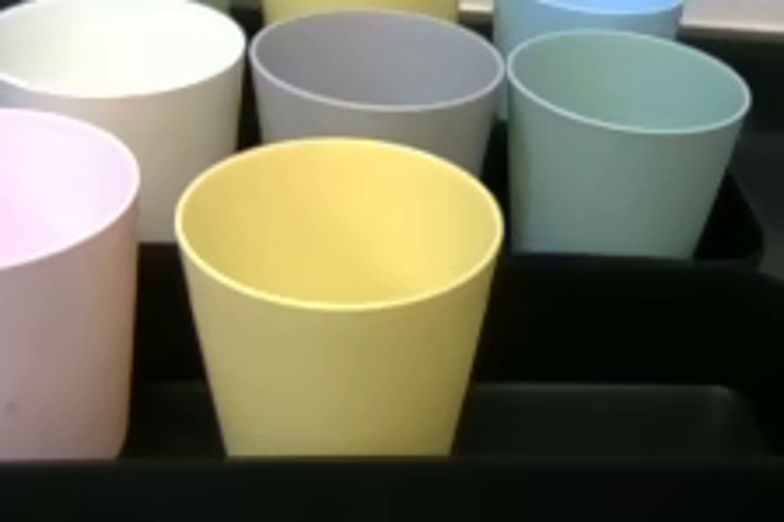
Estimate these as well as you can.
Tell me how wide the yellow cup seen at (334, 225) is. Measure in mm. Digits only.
64
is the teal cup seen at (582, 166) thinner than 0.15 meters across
yes
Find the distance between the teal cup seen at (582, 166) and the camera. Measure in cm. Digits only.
33.7
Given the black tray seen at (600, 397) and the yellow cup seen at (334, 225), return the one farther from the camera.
black tray
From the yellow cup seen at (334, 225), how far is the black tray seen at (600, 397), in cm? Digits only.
10.4
